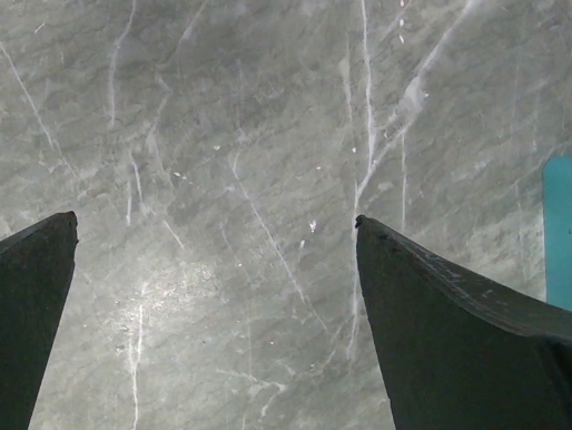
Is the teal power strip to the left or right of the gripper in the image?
right

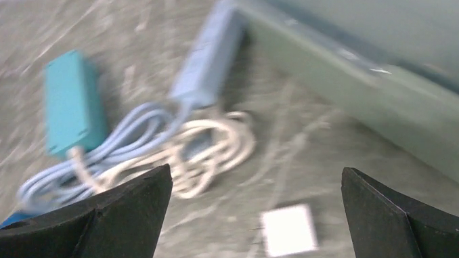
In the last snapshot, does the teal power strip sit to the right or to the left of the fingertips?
left

